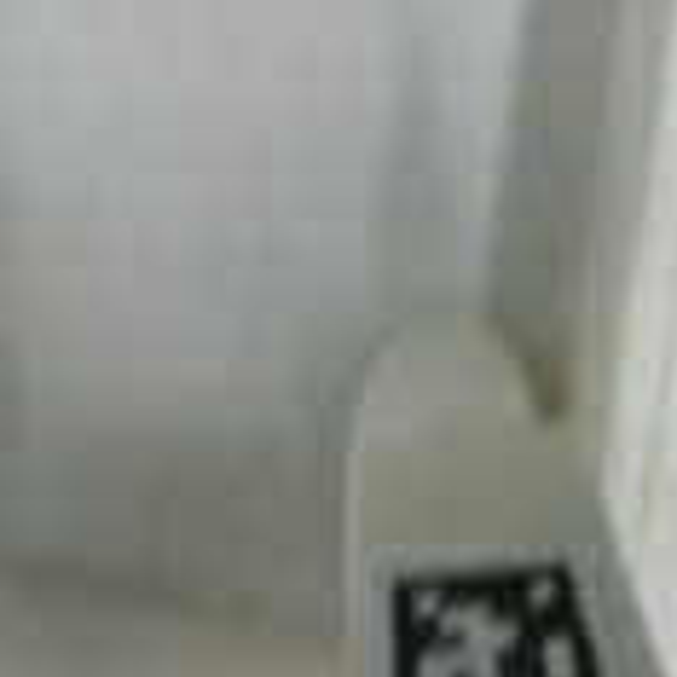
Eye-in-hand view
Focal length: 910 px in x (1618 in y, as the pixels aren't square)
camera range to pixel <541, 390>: 15.3 cm
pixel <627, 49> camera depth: 13.8 cm
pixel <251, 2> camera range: 14.4 cm
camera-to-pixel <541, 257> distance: 15.0 cm
